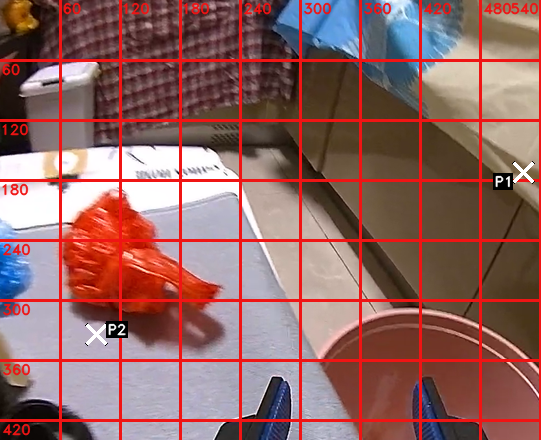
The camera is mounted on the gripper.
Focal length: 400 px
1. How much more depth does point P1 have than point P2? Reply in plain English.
Just about 0.095 m.
